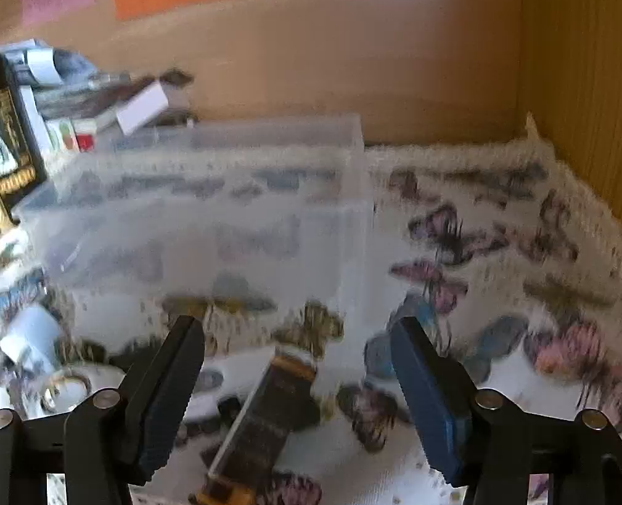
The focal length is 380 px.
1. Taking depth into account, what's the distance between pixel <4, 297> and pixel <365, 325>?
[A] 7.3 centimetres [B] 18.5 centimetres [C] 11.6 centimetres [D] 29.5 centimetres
D
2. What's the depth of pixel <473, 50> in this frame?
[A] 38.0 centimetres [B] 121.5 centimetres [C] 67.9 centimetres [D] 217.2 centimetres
A
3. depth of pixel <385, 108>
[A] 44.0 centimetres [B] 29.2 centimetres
A
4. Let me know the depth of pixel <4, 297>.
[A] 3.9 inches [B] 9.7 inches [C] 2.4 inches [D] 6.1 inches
B
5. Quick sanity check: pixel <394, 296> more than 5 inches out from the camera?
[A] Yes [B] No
A
